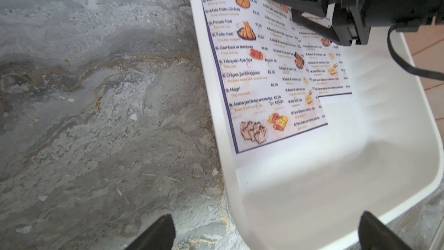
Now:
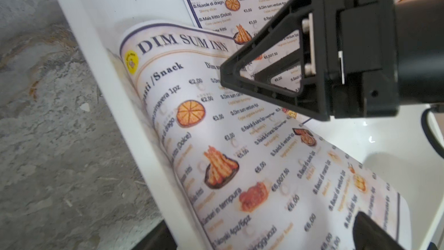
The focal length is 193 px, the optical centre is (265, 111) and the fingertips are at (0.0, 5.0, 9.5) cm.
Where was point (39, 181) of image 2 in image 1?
[99, 173]
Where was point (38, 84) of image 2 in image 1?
[101, 99]
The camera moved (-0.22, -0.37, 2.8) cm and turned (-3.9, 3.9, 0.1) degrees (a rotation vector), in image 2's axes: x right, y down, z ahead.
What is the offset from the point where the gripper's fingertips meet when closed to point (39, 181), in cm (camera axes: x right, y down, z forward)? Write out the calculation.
Match in image 1: (99, 173)
Lens distortion: small
Without the rotation = (99, 173) rotated by (3.9, -3.9, -0.1) degrees = (79, 163)
Parallax in x = 79 − 39 = 40 px
Pixels from centre = 79 − 265 = -186 px
Depth = (focal length × move right − pixels from centre × move ahead) / parallax = (193 × (-0.22) − (-186) × 2.8) / 40 = (-42.46 − (-520.8)) / 40 = 478.34 / 40 = 12.0 cm
Right of the camera ≈ -14.1 cm
Down from the camera ≈ 4.0 cm
Offset = (right, down, depth) − fingertips = (-14.1, 4.0, 12.0) − (0.0, 5.0, 9.5) = (-14.1, -1.0, 2.5) cm
Would closing now pinch that exact spot? no
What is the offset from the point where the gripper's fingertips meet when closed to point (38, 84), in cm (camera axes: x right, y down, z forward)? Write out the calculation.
Match in image 1: (101, 99)
Lens distortion: small
Without the rotation = (101, 99) rotated by (3.9, -3.9, -0.1) degrees = (76, 85)
Parallax in x = 76 − 38 = 38 px
Pixels from centre = 76 − 265 = -189 px
Depth = (focal length × move right − pixels from centre × move ahead) / parallax = (193 × (-0.22) − (-189) × 2.8) / 38 = (-42.46 − (-529.2)) / 38 = 486.74 / 38 = 12.8 cm
Right of the camera = (x − centre x) × depth / focal length = (38 − 265) × 12.8 / 193 = -15.1 cm
Down from the camera = (y − centre y) × depth / focal length = (84 − 111) × 12.8 / 193 = -1.8 cm
Offset = (right, down, depth) − fingertips = (-15.1, -1.8, 12.8) − (0.0, 5.0, 9.5) = (-15.1, -6.8, 3.3) cm
Would closing now pinch that exact spot? no
